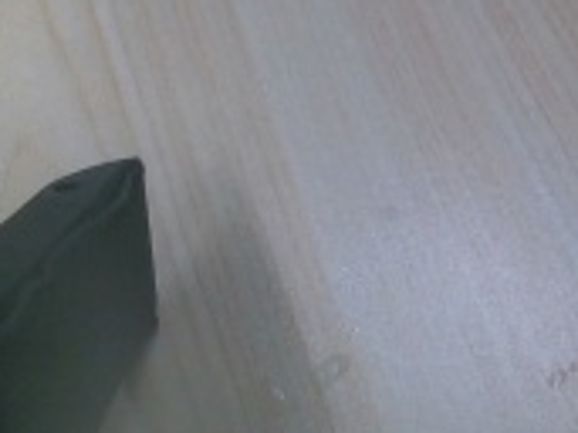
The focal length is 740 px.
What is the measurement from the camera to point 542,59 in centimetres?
11.7

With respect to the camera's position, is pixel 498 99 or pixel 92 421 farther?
pixel 498 99

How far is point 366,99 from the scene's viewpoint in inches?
4.62

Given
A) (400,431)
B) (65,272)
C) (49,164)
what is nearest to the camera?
(65,272)

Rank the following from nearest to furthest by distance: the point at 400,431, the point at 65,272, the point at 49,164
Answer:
the point at 65,272, the point at 400,431, the point at 49,164

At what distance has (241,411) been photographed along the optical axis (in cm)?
10.0

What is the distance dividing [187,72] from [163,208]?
2.4cm

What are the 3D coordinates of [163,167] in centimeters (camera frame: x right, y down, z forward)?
(-1.9, -0.8, 11.6)

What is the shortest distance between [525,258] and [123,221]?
56 millimetres

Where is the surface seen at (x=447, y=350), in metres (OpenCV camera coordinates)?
(0.022, 0.018, 0.099)

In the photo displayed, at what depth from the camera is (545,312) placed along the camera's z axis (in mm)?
100

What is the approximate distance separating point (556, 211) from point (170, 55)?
68mm

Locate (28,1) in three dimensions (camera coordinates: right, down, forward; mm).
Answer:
(-45, -38, 133)

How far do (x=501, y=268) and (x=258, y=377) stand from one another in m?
0.037

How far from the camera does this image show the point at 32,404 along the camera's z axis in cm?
6.8

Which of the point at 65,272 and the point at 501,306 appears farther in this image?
the point at 501,306

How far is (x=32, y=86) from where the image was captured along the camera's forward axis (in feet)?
0.410

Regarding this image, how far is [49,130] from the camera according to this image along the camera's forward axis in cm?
12.1

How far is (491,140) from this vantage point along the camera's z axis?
0.366 ft

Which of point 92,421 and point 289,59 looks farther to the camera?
point 289,59

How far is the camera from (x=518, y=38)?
0.119m

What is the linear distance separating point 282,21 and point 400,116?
28mm
